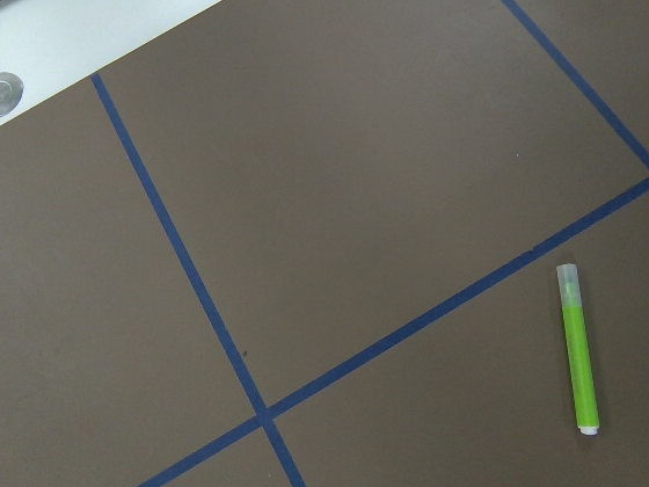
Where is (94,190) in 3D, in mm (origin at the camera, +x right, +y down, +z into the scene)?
(-229, -53, 535)

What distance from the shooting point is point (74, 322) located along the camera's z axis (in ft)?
1.64

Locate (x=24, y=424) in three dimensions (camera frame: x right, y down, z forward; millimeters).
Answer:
(-267, 162, 481)

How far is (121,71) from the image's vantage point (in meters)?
0.57

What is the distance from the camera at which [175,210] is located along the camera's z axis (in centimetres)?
51.9

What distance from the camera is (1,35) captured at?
2.401 feet

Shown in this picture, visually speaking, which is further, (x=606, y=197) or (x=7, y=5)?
(x=7, y=5)

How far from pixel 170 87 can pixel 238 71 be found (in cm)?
7.2

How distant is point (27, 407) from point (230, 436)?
190 millimetres

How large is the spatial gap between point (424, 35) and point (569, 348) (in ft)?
1.07

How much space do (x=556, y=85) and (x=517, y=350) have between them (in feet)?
0.83

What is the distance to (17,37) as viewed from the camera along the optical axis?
2.386 ft

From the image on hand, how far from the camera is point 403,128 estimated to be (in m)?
0.51

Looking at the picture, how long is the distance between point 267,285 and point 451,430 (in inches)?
7.79

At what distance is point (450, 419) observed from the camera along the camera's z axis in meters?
0.44

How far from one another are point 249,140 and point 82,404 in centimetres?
28.6

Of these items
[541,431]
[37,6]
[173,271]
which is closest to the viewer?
[541,431]

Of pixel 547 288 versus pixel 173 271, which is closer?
pixel 547 288

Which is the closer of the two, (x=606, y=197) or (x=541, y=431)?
(x=541, y=431)

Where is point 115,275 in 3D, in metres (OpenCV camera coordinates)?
(-0.197, 0.030, 0.509)

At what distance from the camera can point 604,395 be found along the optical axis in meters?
0.43

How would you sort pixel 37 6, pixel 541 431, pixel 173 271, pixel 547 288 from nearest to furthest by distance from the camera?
pixel 541 431, pixel 547 288, pixel 173 271, pixel 37 6

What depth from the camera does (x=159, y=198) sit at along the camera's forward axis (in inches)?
20.63
